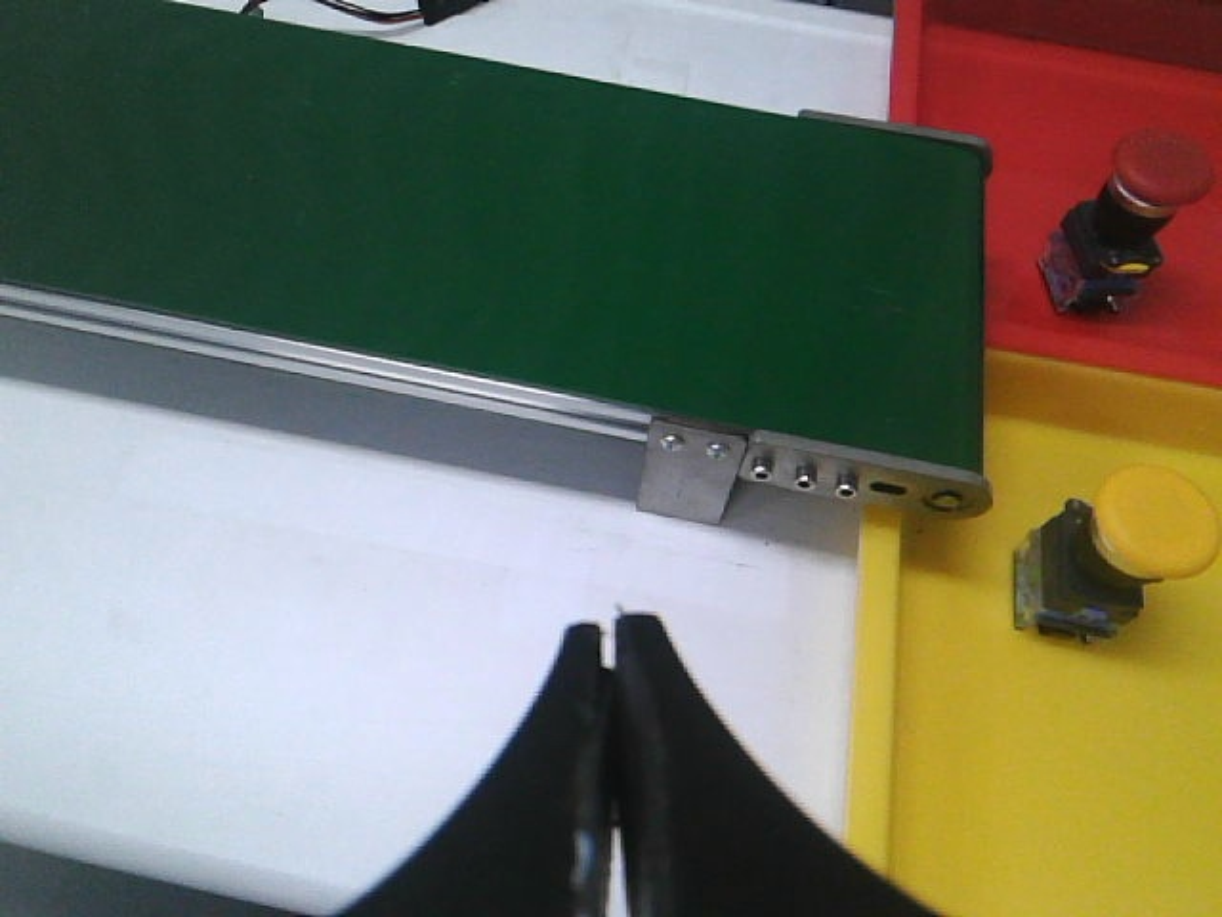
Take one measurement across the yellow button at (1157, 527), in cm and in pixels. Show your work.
True size ≈ 3.7 cm
Opposite edges: (1157, 467), (1157, 577)
Size in the image = 577 - 467 = 110 px
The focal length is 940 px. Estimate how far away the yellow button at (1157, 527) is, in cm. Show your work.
Distance = focal length × true size / size in the image = 940 × 3.7 / 110 = 31.6 cm
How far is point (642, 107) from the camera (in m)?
0.382
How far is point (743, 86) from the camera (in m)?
0.494
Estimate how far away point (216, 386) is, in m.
0.392
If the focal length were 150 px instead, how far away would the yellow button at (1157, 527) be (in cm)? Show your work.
Distance = focal length × true size / size in the image = 150 × 3.7 / 110 = 5.0 cm
